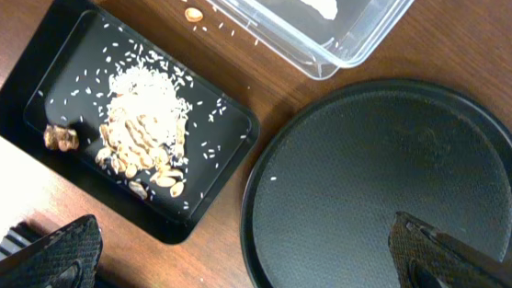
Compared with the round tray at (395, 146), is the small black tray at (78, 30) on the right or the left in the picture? Left.
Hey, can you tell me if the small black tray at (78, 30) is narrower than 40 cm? Yes.
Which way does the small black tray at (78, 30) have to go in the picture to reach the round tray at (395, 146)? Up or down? Down.
